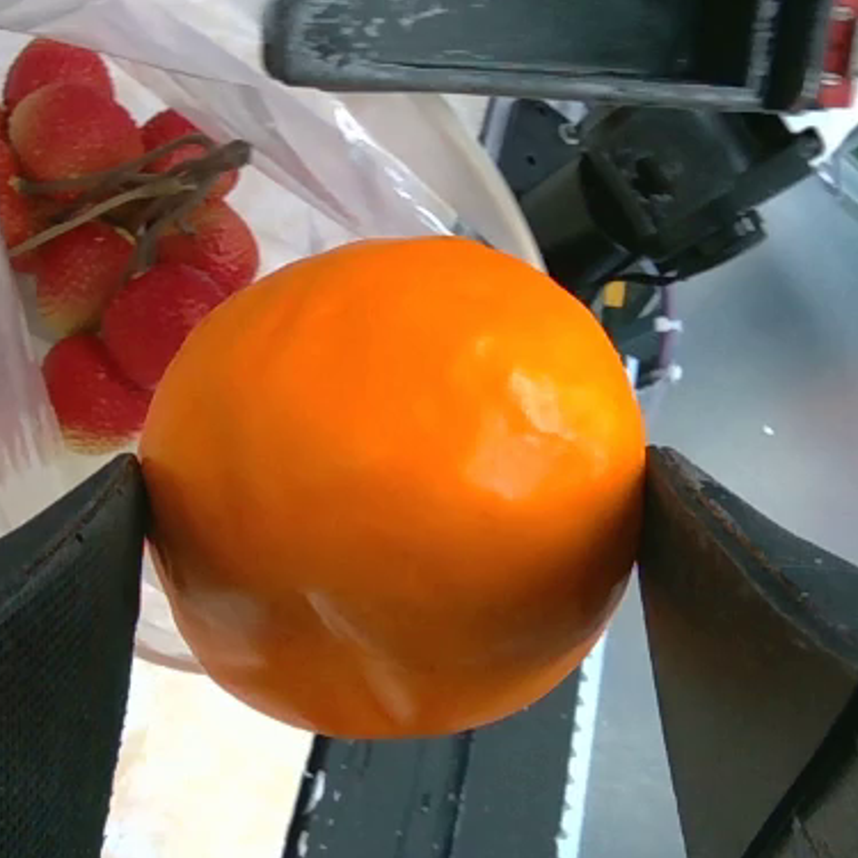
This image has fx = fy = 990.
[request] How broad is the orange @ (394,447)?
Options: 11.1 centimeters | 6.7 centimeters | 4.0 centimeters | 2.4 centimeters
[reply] 6.7 centimeters
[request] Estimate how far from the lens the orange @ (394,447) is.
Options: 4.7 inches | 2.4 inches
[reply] 4.7 inches
